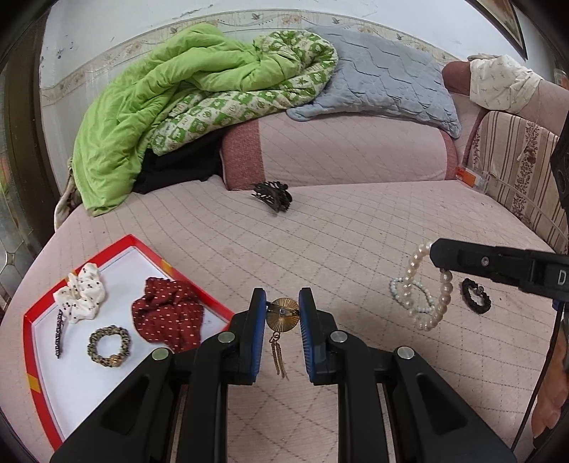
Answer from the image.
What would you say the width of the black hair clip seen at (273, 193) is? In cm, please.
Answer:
5.1 cm
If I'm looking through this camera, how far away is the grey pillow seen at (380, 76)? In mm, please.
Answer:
475 mm
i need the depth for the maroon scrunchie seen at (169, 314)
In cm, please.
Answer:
17.6 cm
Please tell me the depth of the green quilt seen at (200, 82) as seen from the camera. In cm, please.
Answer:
44.1 cm
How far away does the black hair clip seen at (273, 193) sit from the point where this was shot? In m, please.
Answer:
0.400 m
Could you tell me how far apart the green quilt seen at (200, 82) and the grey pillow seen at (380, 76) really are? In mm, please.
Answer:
518 mm
